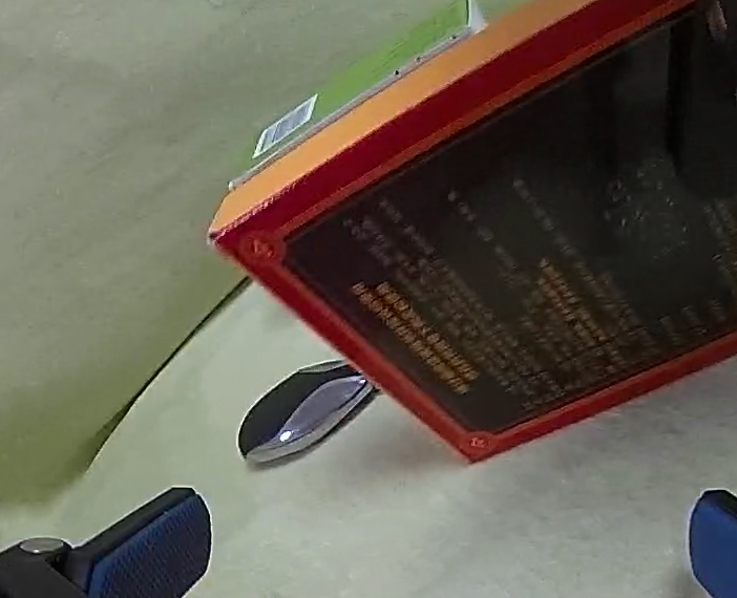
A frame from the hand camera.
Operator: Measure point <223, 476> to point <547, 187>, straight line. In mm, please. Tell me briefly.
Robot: About 218 mm apart.
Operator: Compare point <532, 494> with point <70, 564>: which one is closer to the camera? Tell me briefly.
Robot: Looks like point <70, 564>.
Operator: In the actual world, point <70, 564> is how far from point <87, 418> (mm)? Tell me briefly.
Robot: That's roughly 376 mm.
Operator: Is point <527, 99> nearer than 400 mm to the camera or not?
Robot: yes
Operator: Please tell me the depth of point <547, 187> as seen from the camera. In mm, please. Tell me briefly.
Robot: 166 mm from the camera.
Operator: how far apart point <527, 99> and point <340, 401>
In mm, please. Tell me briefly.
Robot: The distance is about 171 mm.
